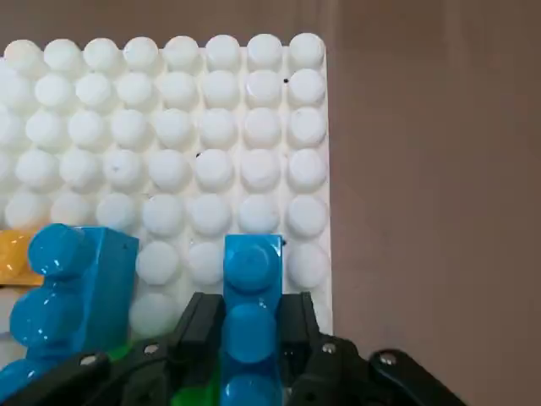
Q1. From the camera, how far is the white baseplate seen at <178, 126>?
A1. 0.228 m or so.

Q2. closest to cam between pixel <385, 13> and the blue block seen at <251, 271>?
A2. The blue block seen at <251, 271> is in front.

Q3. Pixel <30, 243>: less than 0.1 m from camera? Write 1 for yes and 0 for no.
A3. 0

